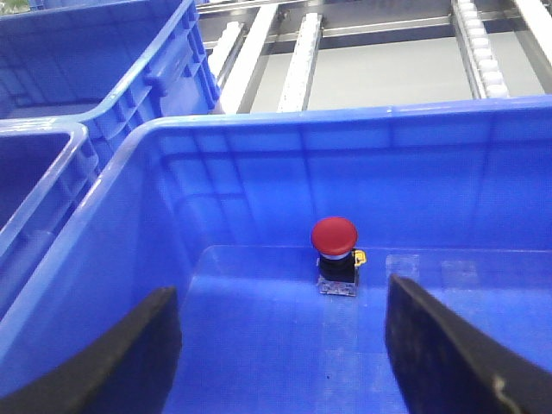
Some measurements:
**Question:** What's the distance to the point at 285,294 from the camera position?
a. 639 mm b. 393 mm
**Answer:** b

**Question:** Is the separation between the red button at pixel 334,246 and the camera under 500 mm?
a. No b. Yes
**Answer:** b

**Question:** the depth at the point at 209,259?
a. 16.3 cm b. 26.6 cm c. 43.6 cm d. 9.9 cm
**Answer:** c

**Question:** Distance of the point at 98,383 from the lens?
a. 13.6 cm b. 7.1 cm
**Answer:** b

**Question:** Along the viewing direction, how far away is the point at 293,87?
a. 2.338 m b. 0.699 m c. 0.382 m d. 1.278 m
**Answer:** b

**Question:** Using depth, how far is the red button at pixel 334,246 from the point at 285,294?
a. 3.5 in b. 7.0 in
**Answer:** a

